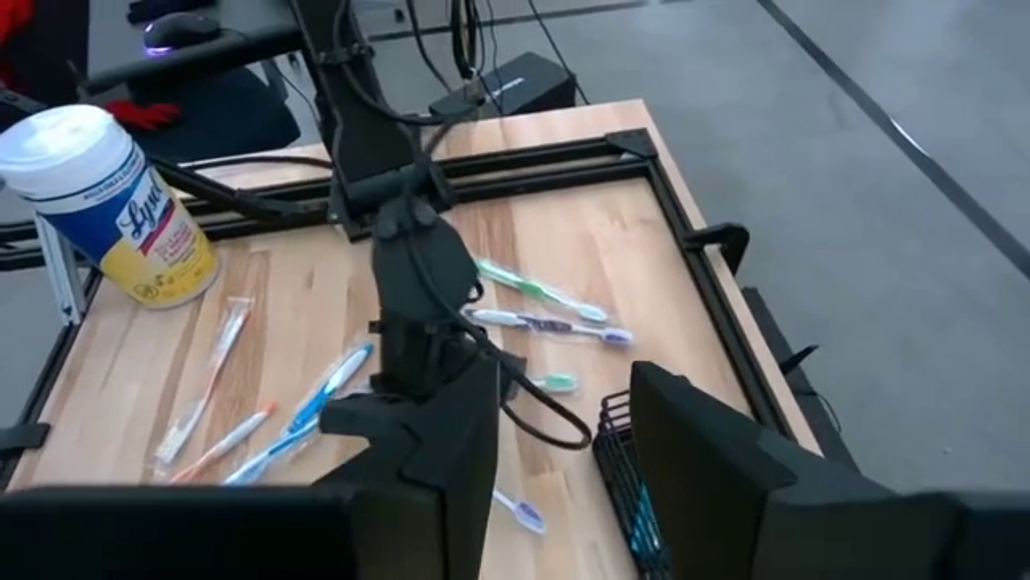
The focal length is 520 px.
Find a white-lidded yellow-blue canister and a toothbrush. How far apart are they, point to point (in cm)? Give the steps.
White-lidded yellow-blue canister: pixel (76, 168), depth ≈ 48.1 cm
Toothbrush: pixel (591, 313), depth ≈ 57.5 cm
Difference in the image plane ≈ 51.1 cm
Depth difference = 57.5 − 48.1 = 9.4 cm
Distance = √(difference in the image plane² + depth difference²) = √(51.1² + 9.4²) = 52.0 cm
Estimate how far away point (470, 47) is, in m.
1.612
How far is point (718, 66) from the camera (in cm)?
243.0
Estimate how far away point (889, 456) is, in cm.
131.4
